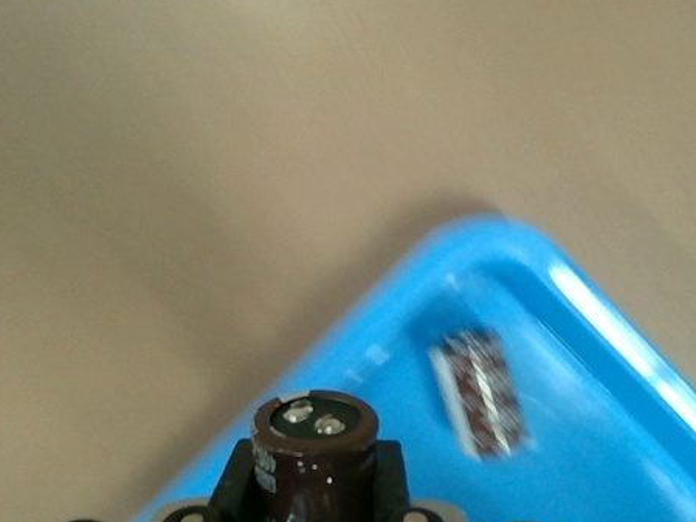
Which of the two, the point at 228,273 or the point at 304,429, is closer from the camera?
the point at 304,429

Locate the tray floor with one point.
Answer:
[630,511]

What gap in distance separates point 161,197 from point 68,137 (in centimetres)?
4.8

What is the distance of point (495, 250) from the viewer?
22.5cm

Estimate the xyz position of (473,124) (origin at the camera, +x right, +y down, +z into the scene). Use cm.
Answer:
(5.3, -5.8, 25.5)

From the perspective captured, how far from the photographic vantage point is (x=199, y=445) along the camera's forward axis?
27.7cm

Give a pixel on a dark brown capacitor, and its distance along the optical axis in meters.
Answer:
(316, 474), 0.128 meters

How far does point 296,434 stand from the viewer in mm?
136

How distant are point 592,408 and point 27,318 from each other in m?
0.258

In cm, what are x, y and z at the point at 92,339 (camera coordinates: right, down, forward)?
(-11.6, 3.6, 27.3)

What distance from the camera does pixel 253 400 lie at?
0.273 m

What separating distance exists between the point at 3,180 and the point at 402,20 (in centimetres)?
18.7

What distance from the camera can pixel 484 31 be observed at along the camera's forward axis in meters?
0.250

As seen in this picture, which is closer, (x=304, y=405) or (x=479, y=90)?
(x=304, y=405)

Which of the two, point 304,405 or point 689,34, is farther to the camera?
point 689,34

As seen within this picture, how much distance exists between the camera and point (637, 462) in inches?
10.42

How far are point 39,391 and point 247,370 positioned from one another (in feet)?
0.322

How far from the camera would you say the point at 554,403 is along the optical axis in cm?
26.3

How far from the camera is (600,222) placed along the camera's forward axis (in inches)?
10.10
